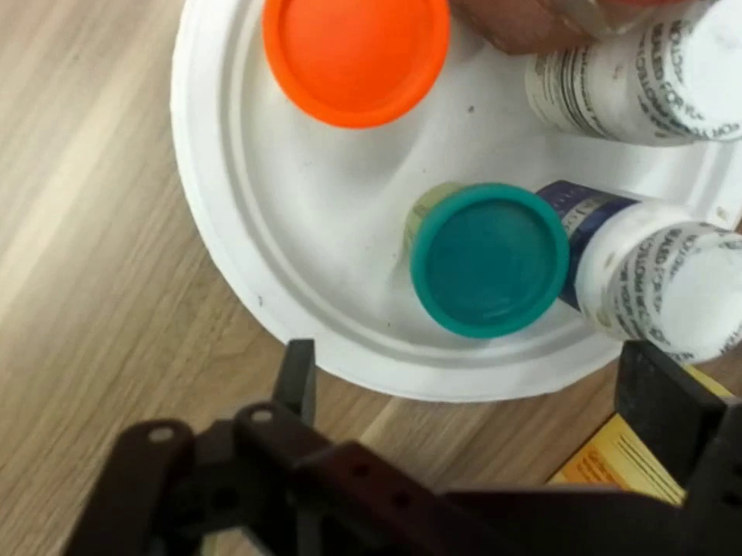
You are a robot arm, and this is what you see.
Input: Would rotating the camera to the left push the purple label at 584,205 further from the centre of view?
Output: yes
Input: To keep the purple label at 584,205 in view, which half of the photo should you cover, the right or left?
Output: left
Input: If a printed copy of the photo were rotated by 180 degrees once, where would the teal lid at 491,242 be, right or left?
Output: left
